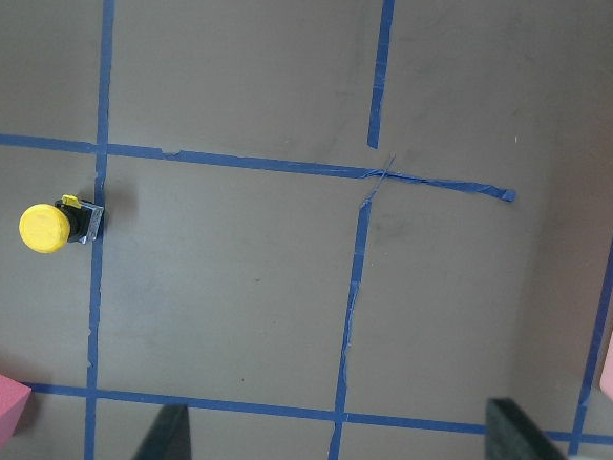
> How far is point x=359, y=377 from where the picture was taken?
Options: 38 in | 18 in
18 in
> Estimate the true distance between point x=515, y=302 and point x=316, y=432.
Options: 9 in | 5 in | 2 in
9 in
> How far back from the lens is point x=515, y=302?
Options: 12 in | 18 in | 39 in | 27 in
18 in
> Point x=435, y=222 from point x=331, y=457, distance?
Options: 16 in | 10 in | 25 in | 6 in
10 in
